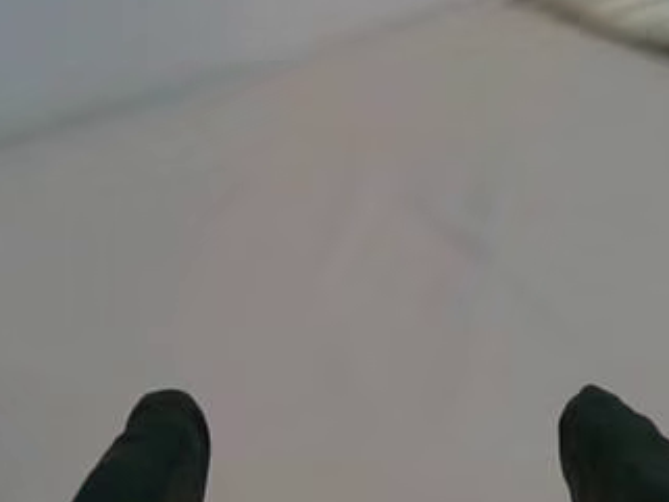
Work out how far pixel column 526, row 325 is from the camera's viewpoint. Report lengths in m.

0.563 m

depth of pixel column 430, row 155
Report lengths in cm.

75.2 cm

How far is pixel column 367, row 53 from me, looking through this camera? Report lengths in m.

0.888 m

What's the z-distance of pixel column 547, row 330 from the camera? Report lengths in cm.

56.1 cm

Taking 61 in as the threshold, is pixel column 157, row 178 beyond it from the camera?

No

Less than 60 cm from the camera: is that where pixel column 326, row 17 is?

No

